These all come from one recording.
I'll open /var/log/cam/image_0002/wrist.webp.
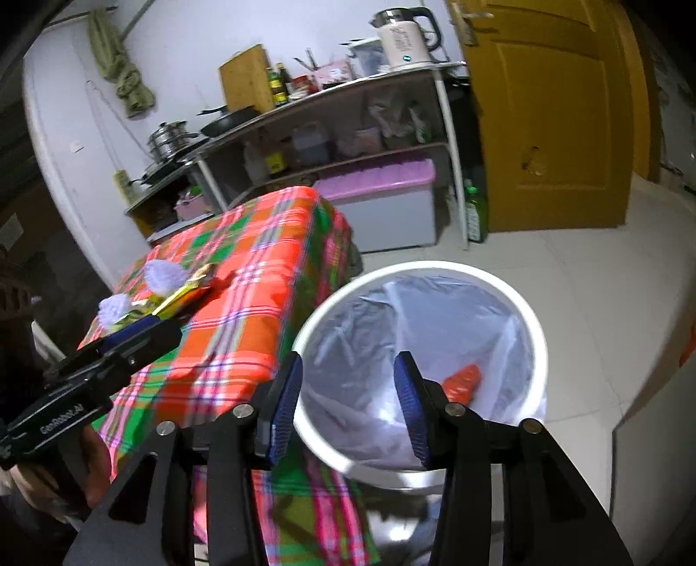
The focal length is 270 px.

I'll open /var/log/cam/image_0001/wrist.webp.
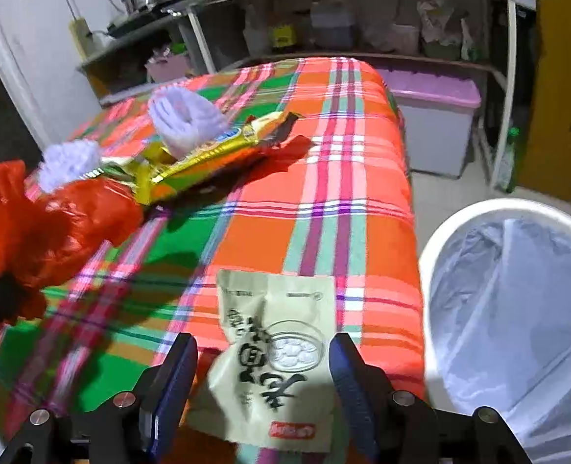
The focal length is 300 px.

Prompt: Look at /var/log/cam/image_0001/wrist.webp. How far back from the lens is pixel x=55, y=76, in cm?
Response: 97.2

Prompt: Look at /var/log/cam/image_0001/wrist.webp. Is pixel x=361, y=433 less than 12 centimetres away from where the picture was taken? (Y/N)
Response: Y

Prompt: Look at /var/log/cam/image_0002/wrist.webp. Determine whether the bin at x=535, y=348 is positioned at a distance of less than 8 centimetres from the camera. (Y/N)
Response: N

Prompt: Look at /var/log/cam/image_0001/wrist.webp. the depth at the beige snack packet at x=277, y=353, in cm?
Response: 12.0

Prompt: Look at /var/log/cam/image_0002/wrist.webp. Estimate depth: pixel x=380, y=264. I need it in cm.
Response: 111.3

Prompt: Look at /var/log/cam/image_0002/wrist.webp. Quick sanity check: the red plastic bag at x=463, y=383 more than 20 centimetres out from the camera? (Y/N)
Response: Y

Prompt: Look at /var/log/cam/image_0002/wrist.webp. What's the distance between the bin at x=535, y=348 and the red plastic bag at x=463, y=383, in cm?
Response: 14.0

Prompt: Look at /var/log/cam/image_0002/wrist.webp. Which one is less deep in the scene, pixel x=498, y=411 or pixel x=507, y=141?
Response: pixel x=498, y=411

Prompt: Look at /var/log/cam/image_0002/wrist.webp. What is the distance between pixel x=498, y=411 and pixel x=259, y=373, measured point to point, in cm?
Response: 25.0

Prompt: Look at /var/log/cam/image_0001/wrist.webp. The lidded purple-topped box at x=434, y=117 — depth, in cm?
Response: 82.2

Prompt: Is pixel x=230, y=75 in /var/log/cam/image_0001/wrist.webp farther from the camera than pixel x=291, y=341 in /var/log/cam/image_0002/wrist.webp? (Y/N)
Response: Y

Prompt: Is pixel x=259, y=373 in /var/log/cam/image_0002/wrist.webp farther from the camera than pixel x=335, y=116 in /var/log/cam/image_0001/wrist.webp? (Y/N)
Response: N

